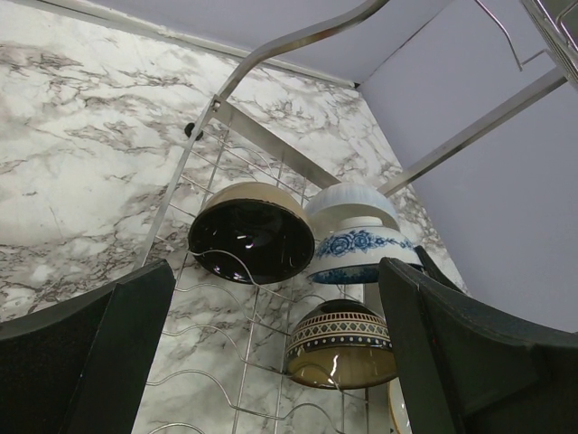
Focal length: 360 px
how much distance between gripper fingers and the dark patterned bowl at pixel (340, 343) approximately 0.176 m
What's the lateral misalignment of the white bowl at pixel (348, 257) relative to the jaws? right 0.061 m
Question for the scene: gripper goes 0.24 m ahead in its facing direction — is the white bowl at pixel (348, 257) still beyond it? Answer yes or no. no
